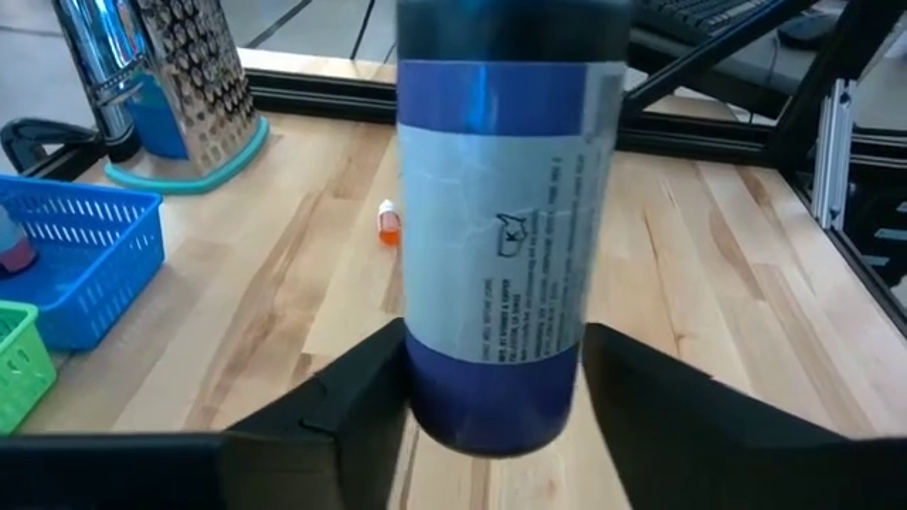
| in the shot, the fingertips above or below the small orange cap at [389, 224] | Below. |
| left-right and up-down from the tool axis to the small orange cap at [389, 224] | Left: 2.7 inches; down: 1.9 inches. |
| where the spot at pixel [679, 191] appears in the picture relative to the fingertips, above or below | Above. |
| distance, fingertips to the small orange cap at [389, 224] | 11.4 inches. |
